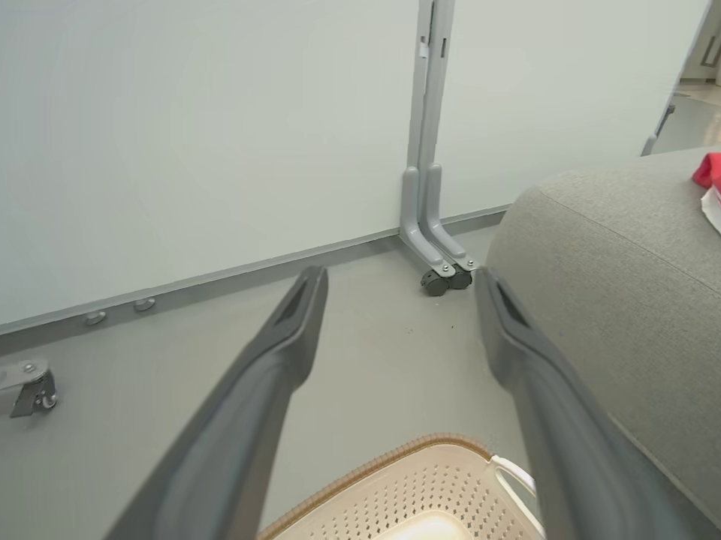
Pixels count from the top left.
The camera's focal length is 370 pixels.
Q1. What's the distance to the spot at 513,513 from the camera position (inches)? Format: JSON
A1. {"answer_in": 15.1}

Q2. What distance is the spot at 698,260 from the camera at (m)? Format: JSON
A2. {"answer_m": 0.372}

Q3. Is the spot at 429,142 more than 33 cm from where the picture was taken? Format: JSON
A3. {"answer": true}

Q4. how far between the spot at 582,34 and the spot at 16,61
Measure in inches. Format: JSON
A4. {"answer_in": 42.9}

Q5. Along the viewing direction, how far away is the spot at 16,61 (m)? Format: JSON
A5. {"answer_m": 0.467}

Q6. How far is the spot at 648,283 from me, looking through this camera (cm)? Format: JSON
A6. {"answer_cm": 39.5}

